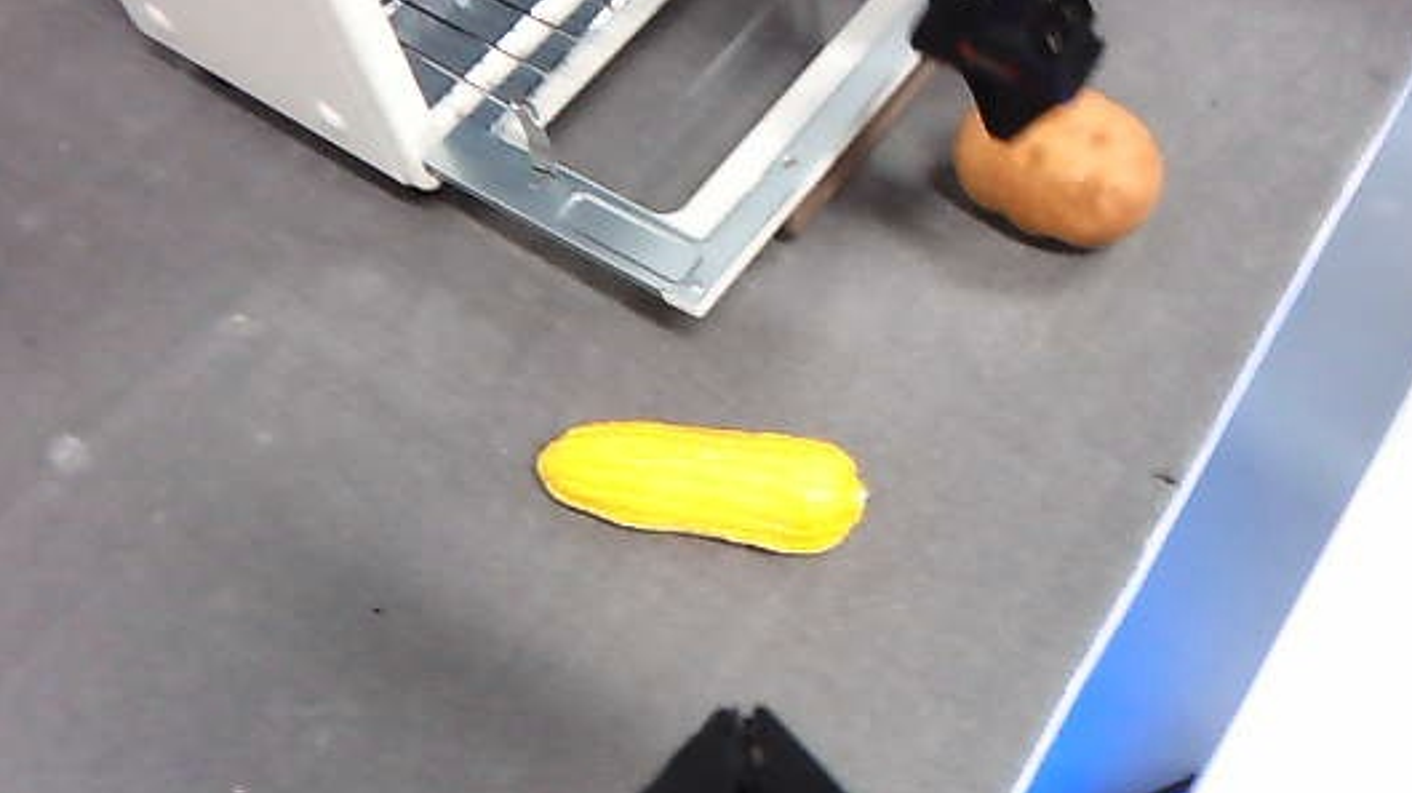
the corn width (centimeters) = 4.2
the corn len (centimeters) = 13.7
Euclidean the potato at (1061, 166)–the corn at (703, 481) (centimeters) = 20.5
